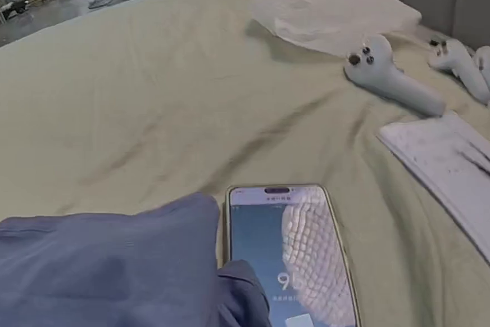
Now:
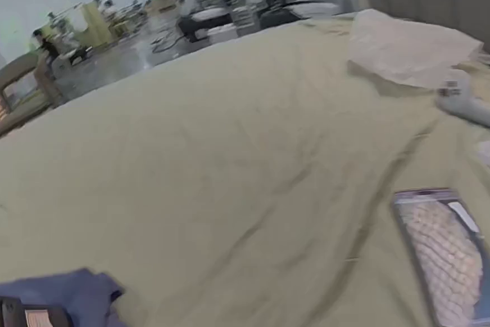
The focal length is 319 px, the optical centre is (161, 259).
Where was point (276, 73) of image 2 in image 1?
[164, 32]
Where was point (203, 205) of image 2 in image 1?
[10, 195]
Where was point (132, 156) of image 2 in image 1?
out of view
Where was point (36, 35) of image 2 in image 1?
out of view
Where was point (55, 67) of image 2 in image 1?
out of view
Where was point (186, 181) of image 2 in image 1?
[9, 163]
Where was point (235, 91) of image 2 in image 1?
[111, 52]
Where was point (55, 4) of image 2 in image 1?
out of view
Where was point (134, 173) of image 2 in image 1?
out of view
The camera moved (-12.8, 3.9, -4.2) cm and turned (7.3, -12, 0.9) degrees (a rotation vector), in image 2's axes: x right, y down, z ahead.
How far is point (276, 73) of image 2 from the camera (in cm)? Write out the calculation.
In image 1: (164, 32)
Lens distortion: too large to triangulate
Estimated depth ≈ 54.5 cm
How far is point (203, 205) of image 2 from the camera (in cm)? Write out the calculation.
In image 1: (10, 195)
Lens distortion: too large to triangulate
Estimated depth ≈ 34.8 cm
